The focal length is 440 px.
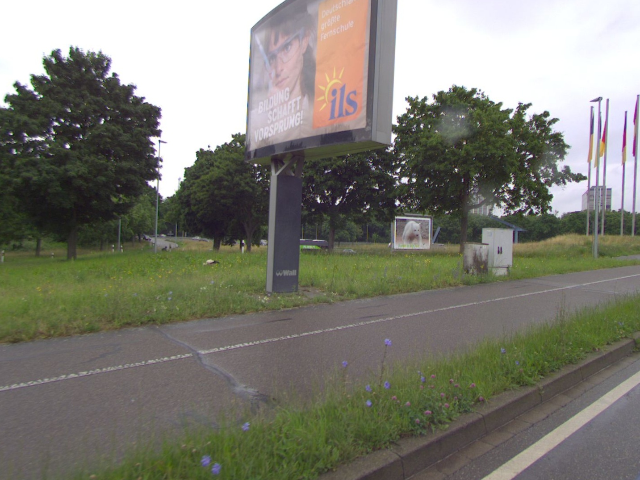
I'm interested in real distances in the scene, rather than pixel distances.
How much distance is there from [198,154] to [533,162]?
37857mm

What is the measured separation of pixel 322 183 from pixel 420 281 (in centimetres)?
2493

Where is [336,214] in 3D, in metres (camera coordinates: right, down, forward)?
(1.42, -2.14, 37.85)

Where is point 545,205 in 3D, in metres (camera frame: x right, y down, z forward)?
(17.32, -2.55, 34.04)

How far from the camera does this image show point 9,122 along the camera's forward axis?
28171mm

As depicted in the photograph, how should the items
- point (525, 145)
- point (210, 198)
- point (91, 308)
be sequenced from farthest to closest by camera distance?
point (210, 198) → point (525, 145) → point (91, 308)

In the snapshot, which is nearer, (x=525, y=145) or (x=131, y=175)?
(x=131, y=175)

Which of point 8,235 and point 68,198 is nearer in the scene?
point 68,198

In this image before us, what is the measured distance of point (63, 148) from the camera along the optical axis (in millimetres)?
28508

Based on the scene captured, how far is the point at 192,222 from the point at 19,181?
30058mm

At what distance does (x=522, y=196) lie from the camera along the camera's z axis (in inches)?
1408

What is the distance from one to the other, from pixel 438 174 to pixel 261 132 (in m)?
27.9

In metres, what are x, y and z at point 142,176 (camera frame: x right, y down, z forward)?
(-13.14, -4.51, 32.64)

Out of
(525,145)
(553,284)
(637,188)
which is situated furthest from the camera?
(637,188)

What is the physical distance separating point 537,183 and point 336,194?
16.1 meters

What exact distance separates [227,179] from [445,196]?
63.5ft

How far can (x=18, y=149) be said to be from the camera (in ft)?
91.1

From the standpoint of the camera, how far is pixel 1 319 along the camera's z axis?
560 cm

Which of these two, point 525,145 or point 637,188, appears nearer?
point 525,145

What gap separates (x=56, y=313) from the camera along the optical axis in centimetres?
608

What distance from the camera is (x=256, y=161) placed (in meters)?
9.40

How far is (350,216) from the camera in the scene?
1474 inches

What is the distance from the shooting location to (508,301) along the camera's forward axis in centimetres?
867
